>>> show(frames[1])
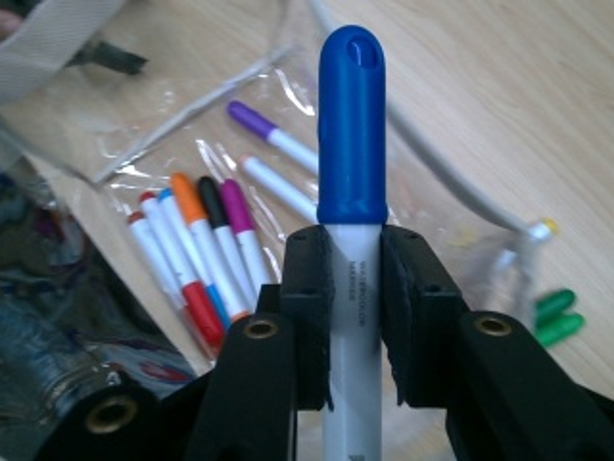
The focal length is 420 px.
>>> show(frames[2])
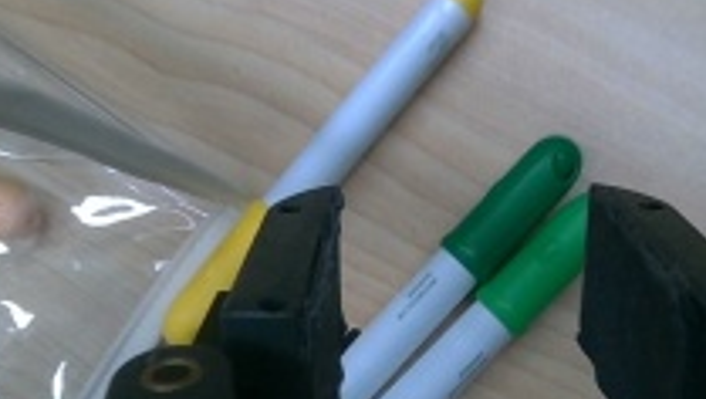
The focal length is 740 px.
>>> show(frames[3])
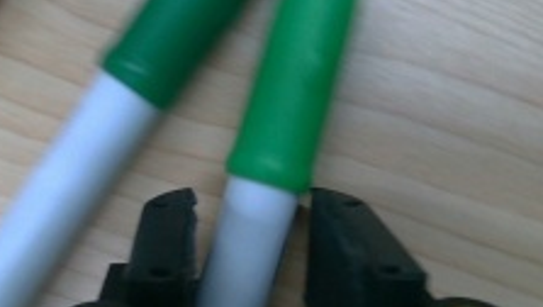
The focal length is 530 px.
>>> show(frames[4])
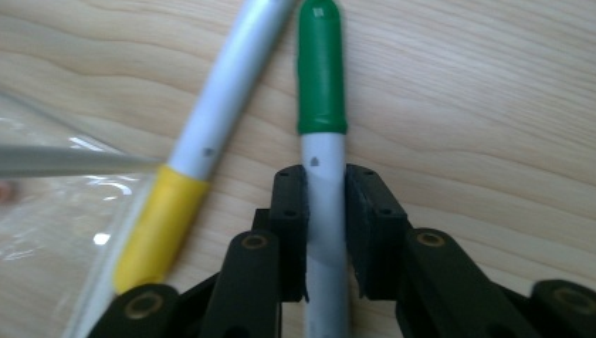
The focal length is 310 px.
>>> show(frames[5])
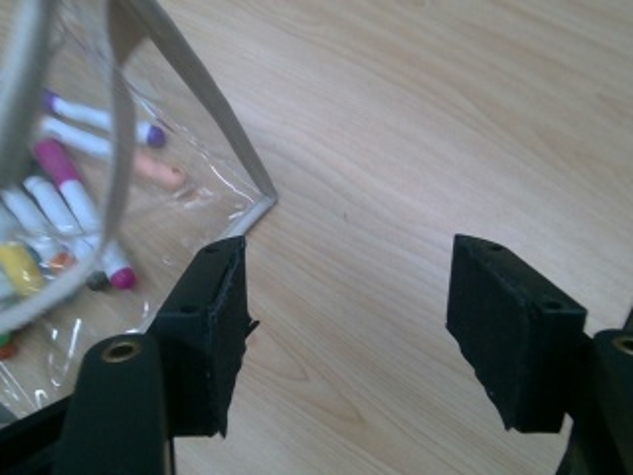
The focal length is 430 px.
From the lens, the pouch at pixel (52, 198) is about 287 mm away.
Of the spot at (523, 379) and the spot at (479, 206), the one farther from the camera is the spot at (479, 206).
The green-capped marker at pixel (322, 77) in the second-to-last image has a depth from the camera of 85 mm.
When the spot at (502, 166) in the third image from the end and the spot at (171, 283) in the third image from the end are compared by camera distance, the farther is the spot at (502, 166) in the third image from the end.
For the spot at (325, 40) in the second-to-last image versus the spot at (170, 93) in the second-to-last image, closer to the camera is the spot at (325, 40) in the second-to-last image.
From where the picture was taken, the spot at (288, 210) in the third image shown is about 102 mm away.
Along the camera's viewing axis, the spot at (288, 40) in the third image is 105 mm out.
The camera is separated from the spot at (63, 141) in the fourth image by 123 mm.
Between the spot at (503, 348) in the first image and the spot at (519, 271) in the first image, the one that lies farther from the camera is the spot at (519, 271) in the first image.
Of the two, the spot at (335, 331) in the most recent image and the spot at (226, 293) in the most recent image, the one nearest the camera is the spot at (226, 293) in the most recent image.
